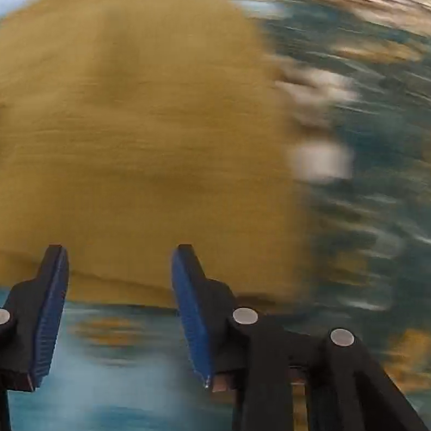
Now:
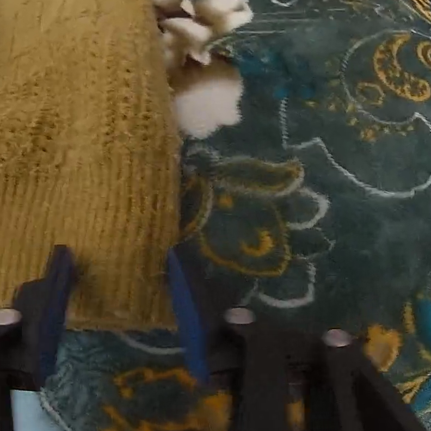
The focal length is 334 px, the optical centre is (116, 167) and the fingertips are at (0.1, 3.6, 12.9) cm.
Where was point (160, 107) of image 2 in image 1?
[282, 153]
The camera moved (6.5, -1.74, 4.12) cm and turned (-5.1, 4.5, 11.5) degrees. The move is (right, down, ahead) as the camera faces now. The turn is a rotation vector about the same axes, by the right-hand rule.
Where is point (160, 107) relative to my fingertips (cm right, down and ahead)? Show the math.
Match in image 1: (282, 153)
Lens distortion: too large to triangulate
Depth ≈ 14.6 cm
Right of the camera = (x - centre x) · depth / focal length = (160 - 116) · 14.6 / 334 = 1.9 cm
Down from the camera = (y - centre y) · depth / focal length = (107 - 167) · 14.6 / 334 = -2.6 cm
From the fingertips = (right, down, depth) - fingertips = (1.9, -2.6, 14.6) - (0.1, 3.6, 12.9) = (1.8, -6.2, 1.7) cm
Between the fingers? no
